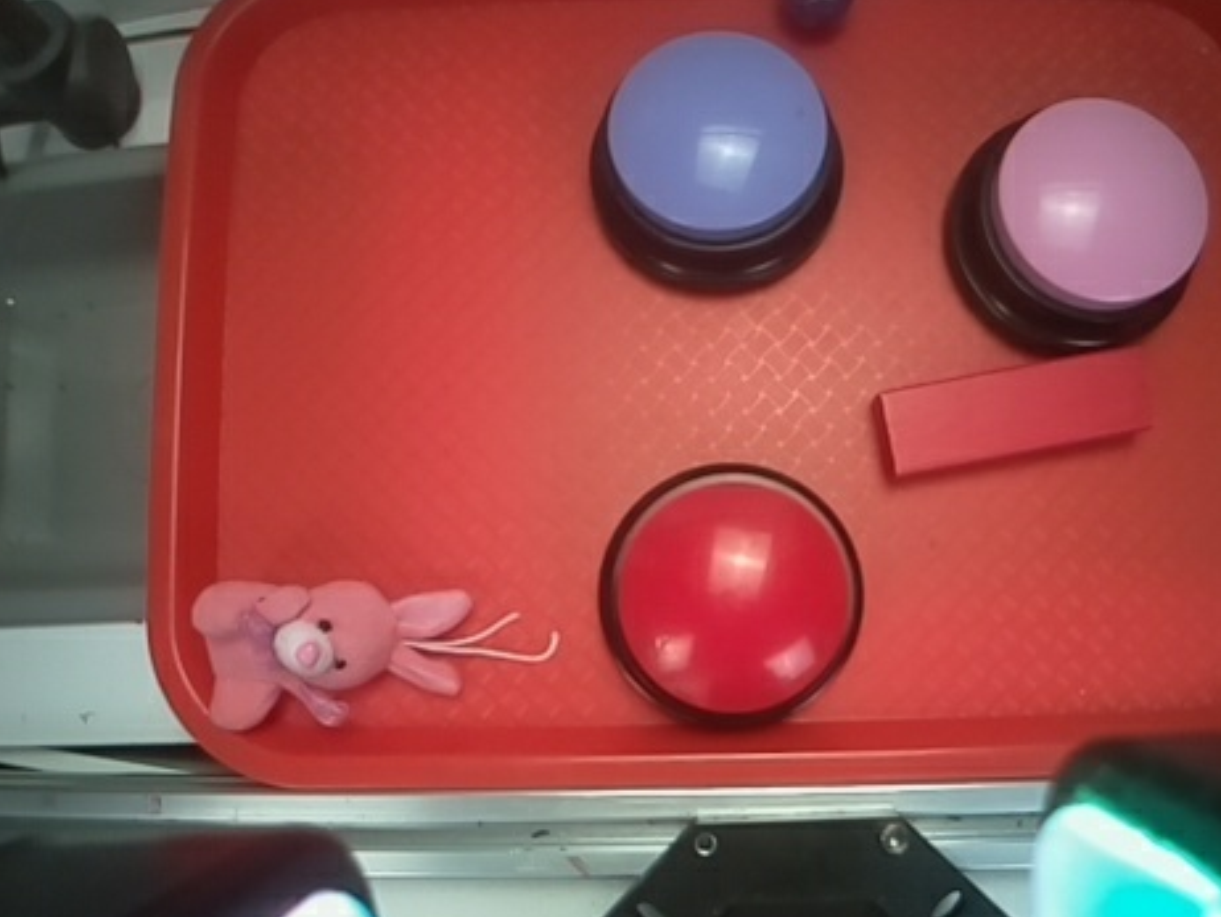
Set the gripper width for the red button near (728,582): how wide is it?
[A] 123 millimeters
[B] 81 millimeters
B
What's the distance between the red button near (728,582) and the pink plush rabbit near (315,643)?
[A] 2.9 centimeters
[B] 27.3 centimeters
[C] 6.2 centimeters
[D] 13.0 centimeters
D
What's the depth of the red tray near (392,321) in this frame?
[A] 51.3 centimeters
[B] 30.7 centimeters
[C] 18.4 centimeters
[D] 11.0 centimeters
B
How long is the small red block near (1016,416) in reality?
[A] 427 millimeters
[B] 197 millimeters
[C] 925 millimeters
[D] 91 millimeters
D
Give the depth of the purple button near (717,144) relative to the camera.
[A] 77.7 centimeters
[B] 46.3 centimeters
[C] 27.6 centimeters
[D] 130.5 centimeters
C
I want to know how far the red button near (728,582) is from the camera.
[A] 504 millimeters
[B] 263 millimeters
B
